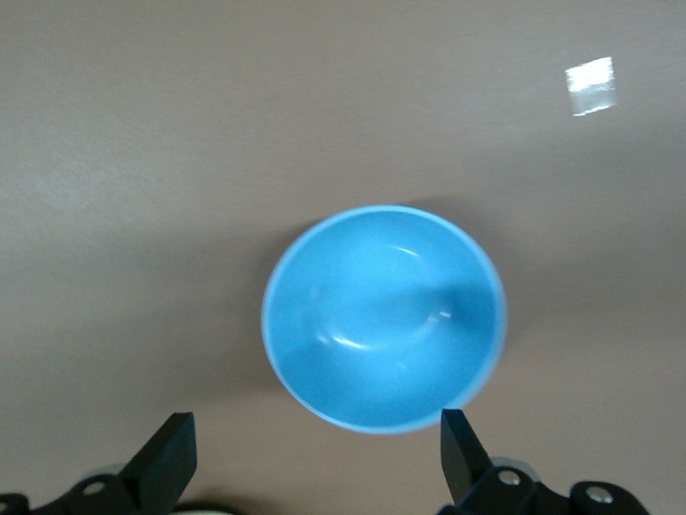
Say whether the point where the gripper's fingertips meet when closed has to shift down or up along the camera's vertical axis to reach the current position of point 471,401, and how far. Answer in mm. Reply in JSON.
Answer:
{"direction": "down", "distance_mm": 39}

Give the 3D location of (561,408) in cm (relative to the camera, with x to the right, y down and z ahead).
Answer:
(15.6, 10.6, 30.0)

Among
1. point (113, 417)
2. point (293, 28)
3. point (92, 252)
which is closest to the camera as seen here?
point (293, 28)

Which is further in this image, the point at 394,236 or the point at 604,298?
the point at 604,298

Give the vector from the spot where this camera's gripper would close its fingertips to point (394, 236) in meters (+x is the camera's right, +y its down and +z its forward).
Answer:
(0.040, -0.078, 0.092)

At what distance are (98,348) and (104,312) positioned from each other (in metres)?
0.027

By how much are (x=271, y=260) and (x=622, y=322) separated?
246mm

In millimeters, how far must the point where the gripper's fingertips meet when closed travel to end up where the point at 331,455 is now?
164

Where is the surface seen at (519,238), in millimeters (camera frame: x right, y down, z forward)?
(115, -16, 276)

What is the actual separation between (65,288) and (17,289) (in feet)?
0.107

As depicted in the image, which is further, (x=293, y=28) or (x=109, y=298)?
(x=109, y=298)

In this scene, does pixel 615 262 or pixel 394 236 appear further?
pixel 615 262

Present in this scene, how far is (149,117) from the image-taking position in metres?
0.257

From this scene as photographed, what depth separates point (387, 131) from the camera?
10.28 inches

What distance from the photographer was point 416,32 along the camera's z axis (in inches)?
9.82

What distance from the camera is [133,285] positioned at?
279 millimetres

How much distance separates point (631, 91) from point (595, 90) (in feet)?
0.075

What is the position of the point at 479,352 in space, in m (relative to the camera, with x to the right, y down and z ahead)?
(0.079, 0.054, 0.246)

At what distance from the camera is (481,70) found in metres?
0.254

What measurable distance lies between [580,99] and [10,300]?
1.306ft

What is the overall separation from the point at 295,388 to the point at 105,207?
0.170 meters

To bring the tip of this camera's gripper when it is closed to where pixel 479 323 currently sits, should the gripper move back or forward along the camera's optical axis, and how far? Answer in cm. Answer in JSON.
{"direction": "forward", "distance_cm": 8.4}

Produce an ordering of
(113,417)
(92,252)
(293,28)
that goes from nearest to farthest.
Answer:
(293,28) → (92,252) → (113,417)

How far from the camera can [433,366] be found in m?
0.265

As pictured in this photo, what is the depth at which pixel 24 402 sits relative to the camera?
29.6cm

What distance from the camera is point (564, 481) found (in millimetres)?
312

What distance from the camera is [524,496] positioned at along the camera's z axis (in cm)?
9.7
